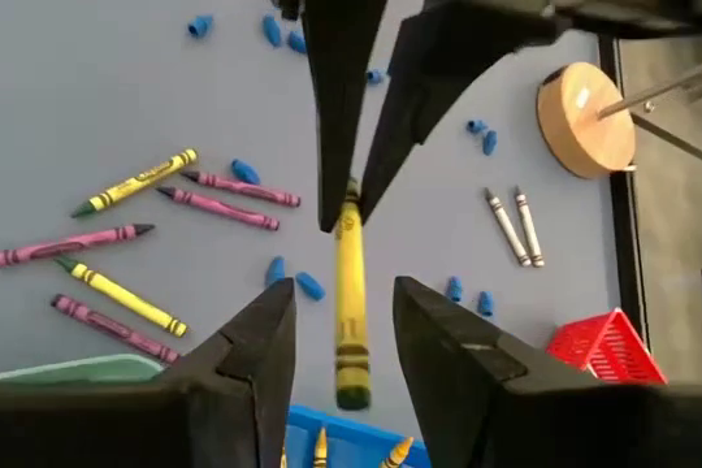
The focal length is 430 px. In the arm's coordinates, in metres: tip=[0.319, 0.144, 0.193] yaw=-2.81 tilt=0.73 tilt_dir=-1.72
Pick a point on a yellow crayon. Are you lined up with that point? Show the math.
Yellow crayon: at (347, 306)
Going straight down, the gripper lands at: (346, 303)
Error right in the image: about 0.000 m
Error up in the image: about 0.000 m
Image right, in the arm's axes = (cos(yaw), sin(yaw)) = (cos(-2.81), sin(-2.81)) = (-0.946, -0.326)
Image up, in the arm's axes = (-sin(yaw), cos(yaw)) = (0.326, -0.946)
Move = error right * image right + error up * image up = 0.000 * (-0.946, -0.326) + 0.000 * (0.326, -0.946) = (0.000, 0.000) m
Goal = tip + move = (0.319, 0.144) + (0.000, 0.000) = (0.319, 0.144) m
Length of the move = sqrt(0.000^2 + 0.000^2) = 0.000 m
Lined up (within 0.02 m)? 0.000 < 0.02, so yes
